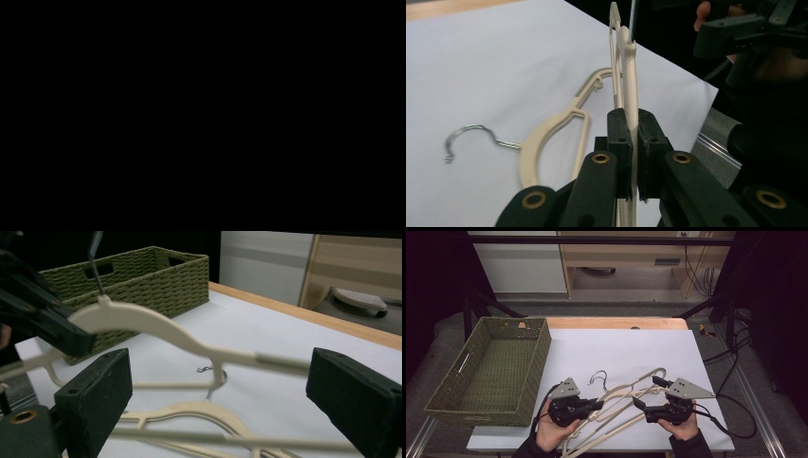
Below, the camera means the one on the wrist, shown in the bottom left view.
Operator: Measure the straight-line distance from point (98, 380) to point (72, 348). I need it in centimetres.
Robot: Roughly 11.3 cm in a straight line.
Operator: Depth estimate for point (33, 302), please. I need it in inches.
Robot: 7.0 in or so.
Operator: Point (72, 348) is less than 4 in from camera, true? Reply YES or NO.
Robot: NO
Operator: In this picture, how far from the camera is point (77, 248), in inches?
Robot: Around 37.0 in.
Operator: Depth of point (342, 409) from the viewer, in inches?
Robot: The depth is 3.1 in.
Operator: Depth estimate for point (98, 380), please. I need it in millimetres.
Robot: Close to 67 mm.
